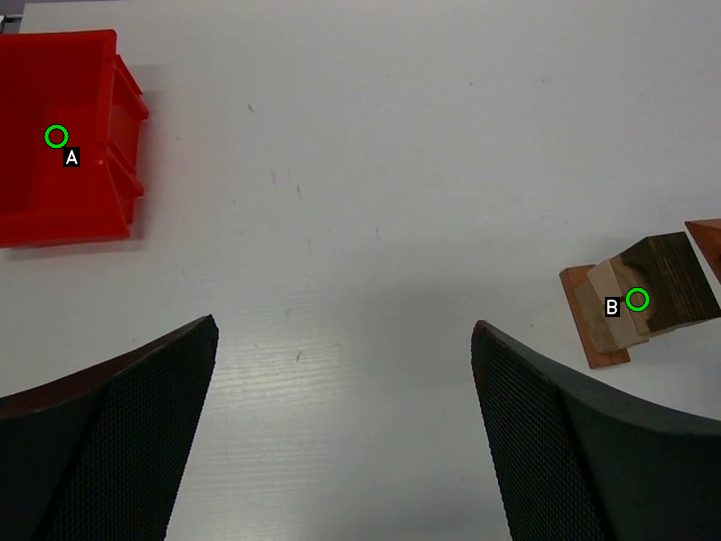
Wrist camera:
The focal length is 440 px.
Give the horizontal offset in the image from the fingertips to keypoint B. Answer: 20.1 centimeters to the right.
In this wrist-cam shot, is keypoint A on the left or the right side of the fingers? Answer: Left.
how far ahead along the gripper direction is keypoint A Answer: 29.8 centimeters.
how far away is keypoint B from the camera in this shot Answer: 30.8 centimeters.
